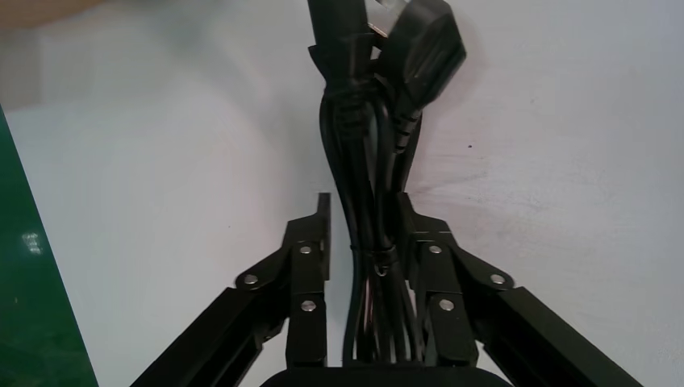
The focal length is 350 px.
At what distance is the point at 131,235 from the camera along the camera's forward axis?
249 mm

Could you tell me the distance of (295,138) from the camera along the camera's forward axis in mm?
186

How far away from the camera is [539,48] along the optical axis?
0.462 feet

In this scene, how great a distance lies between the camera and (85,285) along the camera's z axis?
0.283 metres

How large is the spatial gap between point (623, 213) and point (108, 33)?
283 mm

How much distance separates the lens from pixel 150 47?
19.7cm

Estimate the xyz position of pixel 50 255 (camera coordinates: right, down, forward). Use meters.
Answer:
(-0.242, 0.047, 0.287)

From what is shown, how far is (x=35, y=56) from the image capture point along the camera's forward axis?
0.226 metres

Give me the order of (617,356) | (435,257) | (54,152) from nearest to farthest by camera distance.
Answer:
(435,257), (617,356), (54,152)

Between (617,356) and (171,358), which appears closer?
(171,358)

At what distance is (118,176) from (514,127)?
242mm

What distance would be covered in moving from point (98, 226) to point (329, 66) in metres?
0.225

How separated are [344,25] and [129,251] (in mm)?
225

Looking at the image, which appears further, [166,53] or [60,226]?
[60,226]

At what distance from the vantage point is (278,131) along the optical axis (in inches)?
7.42

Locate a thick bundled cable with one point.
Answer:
(366, 160)

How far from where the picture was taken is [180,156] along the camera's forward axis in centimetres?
21.4

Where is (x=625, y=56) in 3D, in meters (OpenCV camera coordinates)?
(0.108, -0.054, 0.133)
